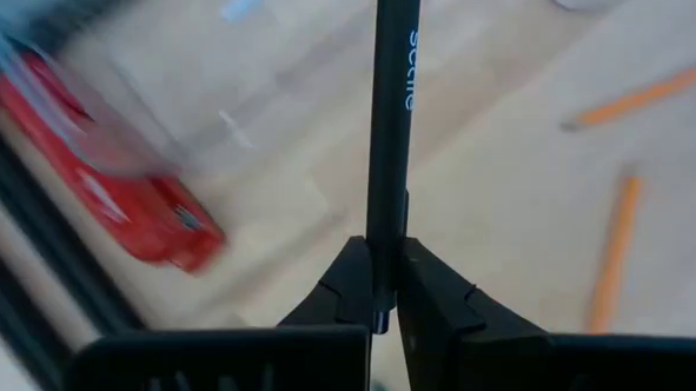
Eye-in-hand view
From the lens, the black pen at (393, 118) is about 9.1 cm away.
From the lens, pixel (382, 34) is about 8.8 cm away.
From the lens, the red bar at (114, 201) is about 22.8 cm away.
From the lens, pixel (614, 38) is about 28.4 cm away.
From the lens, pixel (183, 325) is about 28.2 cm away.
From the lens, pixel (438, 172) is about 28.3 cm away.
Relative to the camera, pixel (66, 242) sits at a depth of 27.4 cm.
